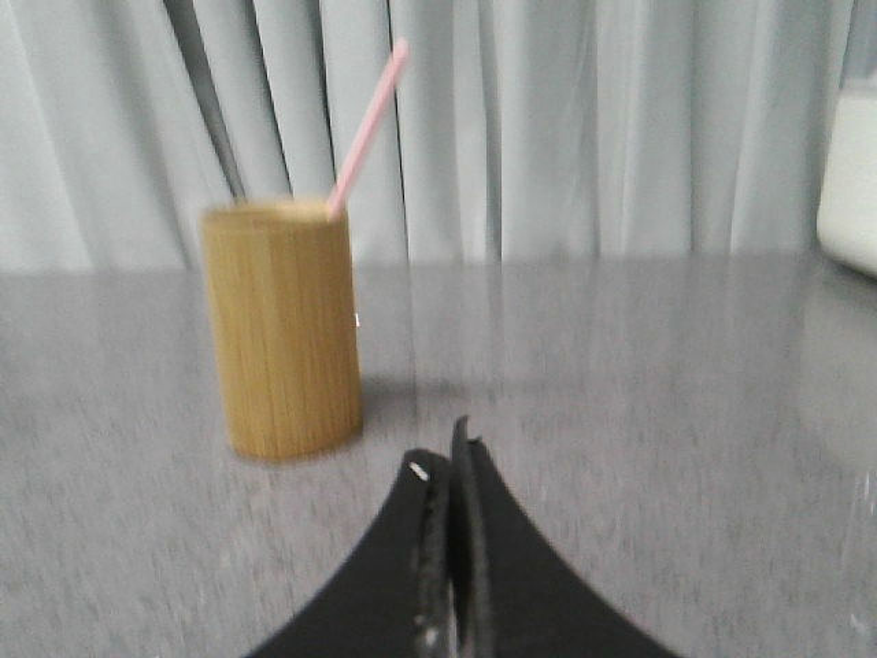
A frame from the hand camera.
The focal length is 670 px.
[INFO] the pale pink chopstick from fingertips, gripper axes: 25 mm to the left, then 67 mm up, then 265 mm forward.
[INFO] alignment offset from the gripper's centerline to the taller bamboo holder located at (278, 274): 84 mm to the left, then 32 mm down.
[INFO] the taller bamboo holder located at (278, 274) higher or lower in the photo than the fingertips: Higher.
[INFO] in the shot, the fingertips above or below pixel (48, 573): Above.
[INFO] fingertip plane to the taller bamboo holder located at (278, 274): 231 mm.
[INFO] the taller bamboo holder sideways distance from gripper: 84 mm to the left.
